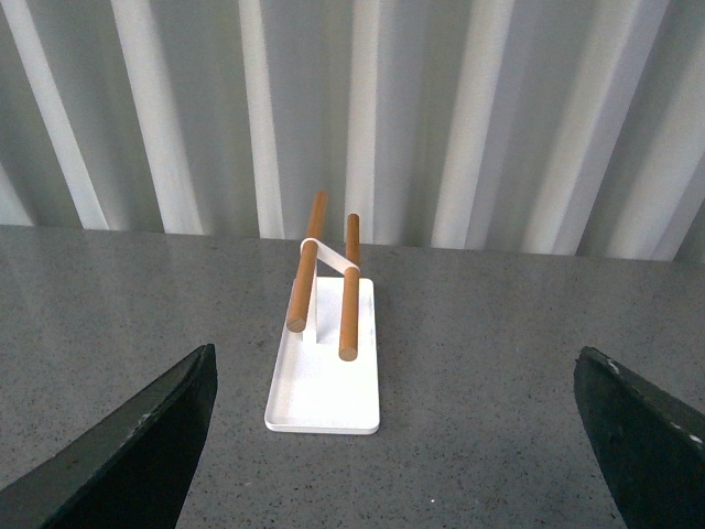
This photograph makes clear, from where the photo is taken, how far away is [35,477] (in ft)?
0.20

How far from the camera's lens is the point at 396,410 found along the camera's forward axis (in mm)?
429

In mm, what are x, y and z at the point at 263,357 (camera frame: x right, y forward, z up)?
(-97, 484, -95)

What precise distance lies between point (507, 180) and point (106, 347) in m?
0.60

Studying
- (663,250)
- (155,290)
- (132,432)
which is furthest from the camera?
(663,250)

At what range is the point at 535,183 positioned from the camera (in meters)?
0.69

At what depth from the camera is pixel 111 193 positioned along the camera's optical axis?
0.71 metres

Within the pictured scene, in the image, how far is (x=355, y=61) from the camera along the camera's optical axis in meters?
0.57

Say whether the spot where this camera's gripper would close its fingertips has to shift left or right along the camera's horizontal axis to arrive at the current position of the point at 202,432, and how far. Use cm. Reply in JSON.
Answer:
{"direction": "left", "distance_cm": 4.0}

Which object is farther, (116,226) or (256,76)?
(116,226)

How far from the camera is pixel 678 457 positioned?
0.237 feet

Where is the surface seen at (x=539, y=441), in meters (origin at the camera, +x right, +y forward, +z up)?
(0.173, 0.404, -0.157)

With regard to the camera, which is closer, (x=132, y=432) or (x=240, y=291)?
(x=132, y=432)

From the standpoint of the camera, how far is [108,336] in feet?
1.66

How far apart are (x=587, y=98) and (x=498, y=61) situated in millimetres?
141

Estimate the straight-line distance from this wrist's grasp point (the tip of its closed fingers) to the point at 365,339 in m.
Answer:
0.41

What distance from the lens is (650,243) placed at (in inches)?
27.45

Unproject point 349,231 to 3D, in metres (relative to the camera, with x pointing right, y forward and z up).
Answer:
(-0.003, 0.502, 0.044)

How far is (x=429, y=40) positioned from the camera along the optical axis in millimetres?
572

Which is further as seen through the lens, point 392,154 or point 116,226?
point 116,226

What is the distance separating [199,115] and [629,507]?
0.68m

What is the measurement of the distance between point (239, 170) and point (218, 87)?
0.411 feet

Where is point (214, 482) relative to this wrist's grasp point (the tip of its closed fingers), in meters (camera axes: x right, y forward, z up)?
(-0.122, 0.256, -0.152)

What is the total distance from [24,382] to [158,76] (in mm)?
404

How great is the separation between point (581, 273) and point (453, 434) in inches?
15.35

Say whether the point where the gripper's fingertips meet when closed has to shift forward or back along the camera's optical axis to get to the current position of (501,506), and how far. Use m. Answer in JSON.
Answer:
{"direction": "forward", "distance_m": 0.247}

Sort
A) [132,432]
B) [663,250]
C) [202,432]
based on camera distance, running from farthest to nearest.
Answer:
[663,250] → [202,432] → [132,432]
